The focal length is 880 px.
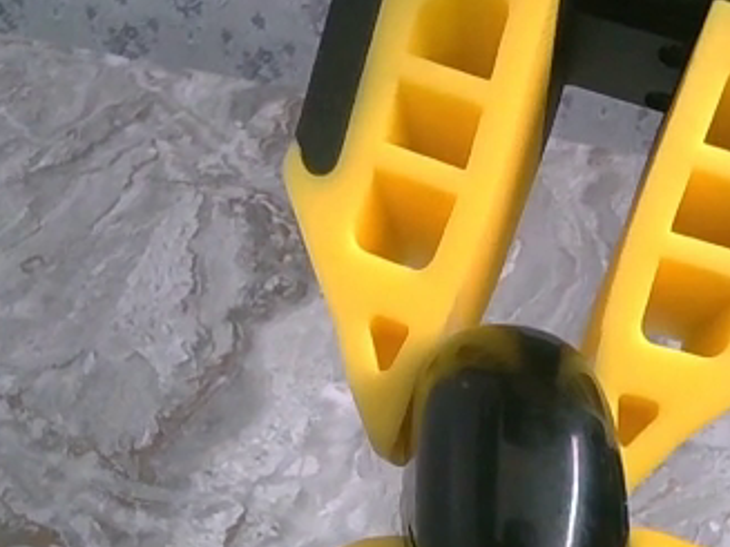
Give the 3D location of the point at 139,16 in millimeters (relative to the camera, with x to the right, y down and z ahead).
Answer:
(-184, -213, 756)

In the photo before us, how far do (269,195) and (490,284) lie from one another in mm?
462

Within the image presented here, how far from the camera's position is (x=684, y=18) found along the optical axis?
13.2cm

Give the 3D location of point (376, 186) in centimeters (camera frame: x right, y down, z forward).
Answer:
(0.2, -1.1, 10.7)

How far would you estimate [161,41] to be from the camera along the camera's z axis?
76.6 cm

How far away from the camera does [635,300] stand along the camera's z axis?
98 millimetres

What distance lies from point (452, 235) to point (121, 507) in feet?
1.117

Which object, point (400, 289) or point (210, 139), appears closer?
point (400, 289)

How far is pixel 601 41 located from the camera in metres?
0.142

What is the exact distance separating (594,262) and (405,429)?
454mm

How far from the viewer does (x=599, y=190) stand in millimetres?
597

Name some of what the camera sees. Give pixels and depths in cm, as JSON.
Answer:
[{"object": "charging case", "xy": [510, 445], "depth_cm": 7.8}]

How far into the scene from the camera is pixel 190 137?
2.039 feet

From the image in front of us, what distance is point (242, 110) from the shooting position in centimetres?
65.2

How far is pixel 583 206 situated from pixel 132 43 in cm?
42.1

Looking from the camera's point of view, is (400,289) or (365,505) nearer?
(400,289)

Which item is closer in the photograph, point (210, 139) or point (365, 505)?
point (365, 505)

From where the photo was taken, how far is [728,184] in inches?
3.78
